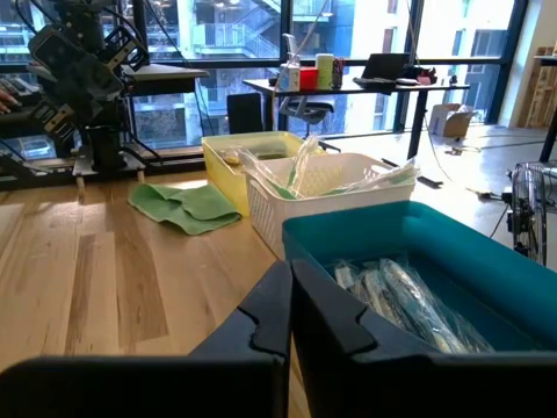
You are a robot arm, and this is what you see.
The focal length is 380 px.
sensor-to-spot at pixel (x=342, y=38) distance:
3.91 m
the spot at pixel (x=469, y=345) observed depth:
0.31 m
farther item, the spot at pixel (x=17, y=63) vs the spot at pixel (x=123, y=128):
the spot at pixel (x=17, y=63)
distance camera to the spot at pixel (x=500, y=175):
3.37 m
range the spot at pixel (x=342, y=38) to the spot at pixel (x=446, y=195):
2.02 m
